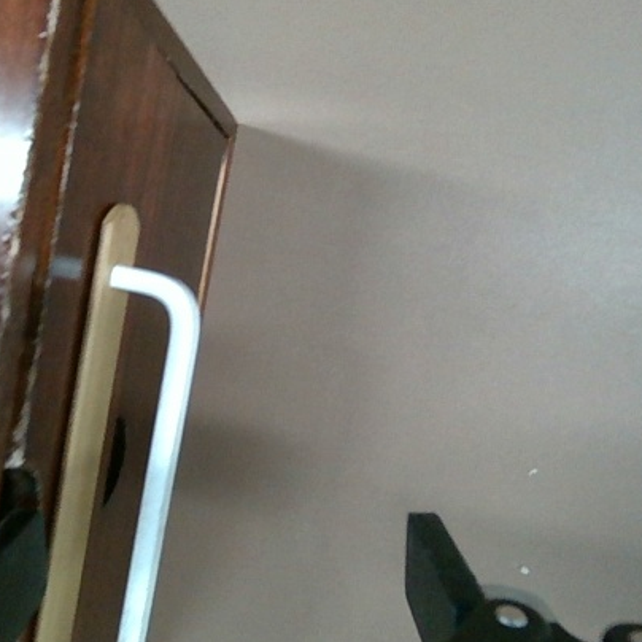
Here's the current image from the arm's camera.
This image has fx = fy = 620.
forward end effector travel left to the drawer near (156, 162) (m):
0.087
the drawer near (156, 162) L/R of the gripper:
left
